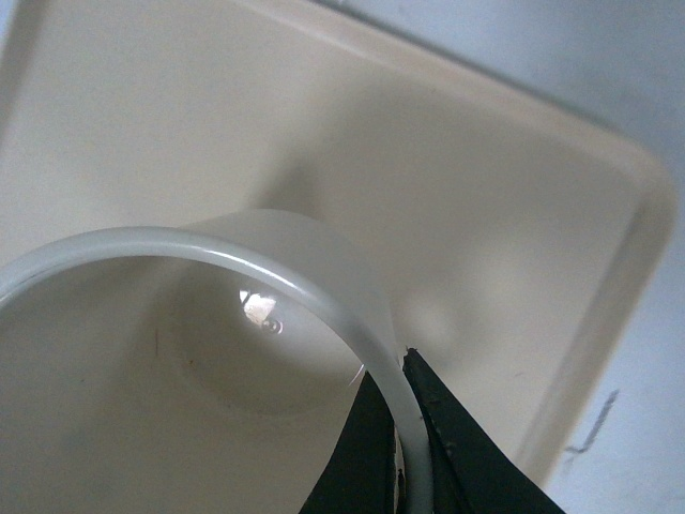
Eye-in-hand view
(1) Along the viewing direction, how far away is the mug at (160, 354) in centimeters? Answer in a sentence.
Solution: It's roughly 15.5 centimeters from the lens.
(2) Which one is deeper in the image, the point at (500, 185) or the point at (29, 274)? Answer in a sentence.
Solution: The point at (500, 185) is further.
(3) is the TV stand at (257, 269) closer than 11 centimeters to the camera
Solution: This image doesn't seem to have a TV stand in it.
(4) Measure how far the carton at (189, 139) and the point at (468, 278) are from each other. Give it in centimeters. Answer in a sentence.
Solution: No carton in view, so I can't say.
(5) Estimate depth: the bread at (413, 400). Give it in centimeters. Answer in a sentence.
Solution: I'd need a view that shows the bread, and this one doesn't.
